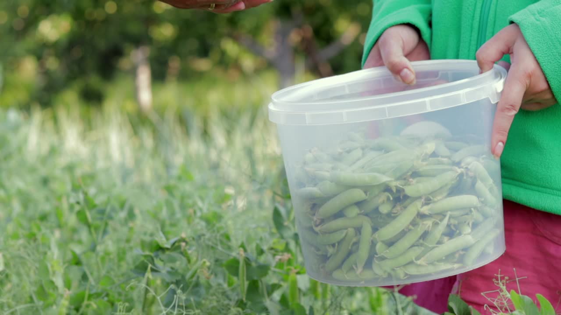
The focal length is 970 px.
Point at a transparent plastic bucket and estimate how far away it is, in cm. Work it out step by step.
Location: (393, 173)
Edge pixels: (290, 189), (496, 159)
Size in pixels = sqrt((496 - 290)^2 + (189 - 159)^2) = 208 px
Physical size: about 23.5 cm
Depth = focal length * physical size / size in pixels = 970 * 23.5 / 208 = 109.6 cm
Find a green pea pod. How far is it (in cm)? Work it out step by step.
Location: (358, 178)
Edge pixels: (330, 177), (392, 180)
Size in pixels = sqrt((392 - 330)^2 + (180 - 177)^2) = 62 px
Physical size: about 7.0 cm
Depth = focal length * physical size / size in pixels = 970 * 7.0 / 62 = 109.5 cm
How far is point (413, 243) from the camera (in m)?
1.090
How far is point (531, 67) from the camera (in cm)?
108.0
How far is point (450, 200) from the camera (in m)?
1.088
